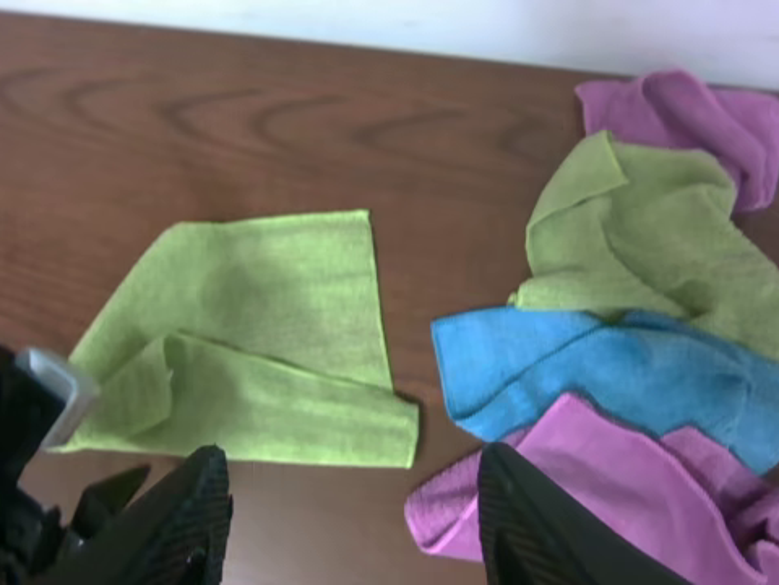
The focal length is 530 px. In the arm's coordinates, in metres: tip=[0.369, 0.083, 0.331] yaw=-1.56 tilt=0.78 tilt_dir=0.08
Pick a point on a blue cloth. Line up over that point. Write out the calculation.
Blue cloth: pixel (671, 379)
Going straight down, the gripper lands at: (375, 481)
Gap right in the picture ~ 0.213 m
Gap up in the picture ~ 0.070 m
Picture right, in the arm's axes = (cos(yaw), sin(yaw)) = (cos(-1.56), sin(-1.56)) = (0.011, -1.000)
Picture up, in the arm's axes = (-sin(yaw), cos(yaw)) = (1.000, 0.011)
Move = gap right * picture right + gap up * picture up = 0.213 * (0.011, -1.000) + 0.070 * (1.000, 0.011) = (0.072, -0.212) m
New position = tip + move = (0.369, 0.083) + (0.072, -0.212) = (0.441, -0.129) m
Distance to move = sqrt(0.072**2 + (-0.212)**2) = 0.224 m
Already lined up (within 0.02 m)? 0.224 >= 0.02, so no
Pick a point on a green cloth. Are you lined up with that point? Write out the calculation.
Green cloth: pixel (635, 242)
Going straight down, the gripper lands at: (375, 481)
Gap right in the picture ~ 0.205 m
Gap up in the picture ~ 0.176 m
Picture right, in the arm's axes = (cos(yaw), sin(yaw)) = (cos(-1.56), sin(-1.56)) = (0.011, -1.000)
Picture up, in the arm's axes = (-sin(yaw), cos(yaw)) = (1.000, 0.011)
Move = gap right * picture right + gap up * picture up = 0.205 * (0.011, -1.000) + 0.176 * (1.000, 0.011) = (0.178, -0.203) m
New position = tip + move = (0.369, 0.083) + (0.178, -0.203) = (0.547, -0.120) m
Distance to move = sqrt(0.178**2 + (-0.203)**2) = 0.270 m
Lined up (within 0.02 m)? 0.270 >= 0.02, so no
